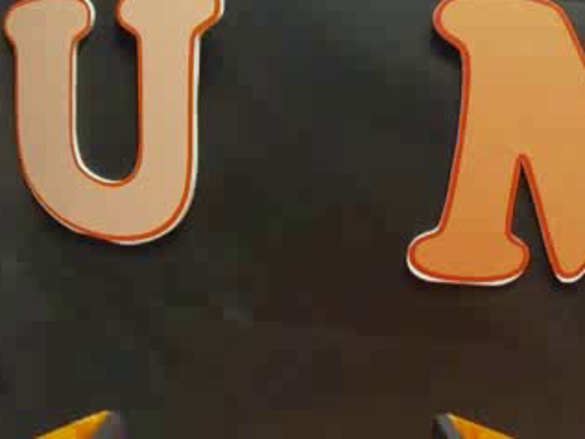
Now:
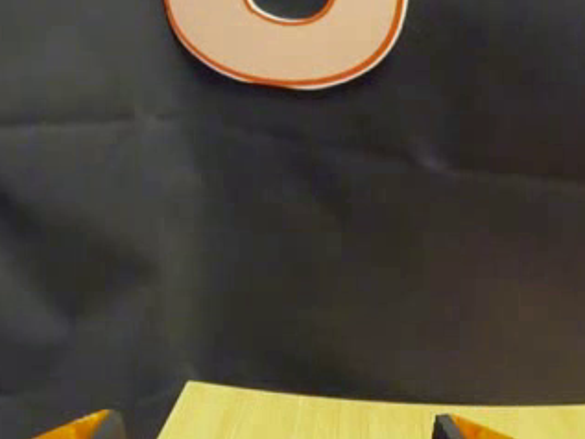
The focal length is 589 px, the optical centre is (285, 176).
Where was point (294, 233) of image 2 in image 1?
[120, 367]
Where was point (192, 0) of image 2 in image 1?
[36, 156]
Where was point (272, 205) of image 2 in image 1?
[100, 341]
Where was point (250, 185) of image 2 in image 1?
[81, 322]
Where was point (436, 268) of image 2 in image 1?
[246, 406]
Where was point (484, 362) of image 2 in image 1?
out of view
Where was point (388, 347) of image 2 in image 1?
out of view
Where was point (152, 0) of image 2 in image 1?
[8, 151]
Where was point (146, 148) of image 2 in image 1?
[0, 283]
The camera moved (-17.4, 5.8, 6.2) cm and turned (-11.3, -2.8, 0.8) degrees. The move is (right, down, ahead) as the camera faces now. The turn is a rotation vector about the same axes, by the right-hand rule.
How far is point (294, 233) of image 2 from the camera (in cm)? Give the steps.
Same point in image 1: (120, 367)
Lens distortion: too large to triangulate
Depth by eye ~ 65.0 cm
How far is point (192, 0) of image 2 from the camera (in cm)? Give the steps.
Same point in image 1: (36, 156)
Lens distortion: too large to triangulate
Depth by eye ~ 61.1 cm
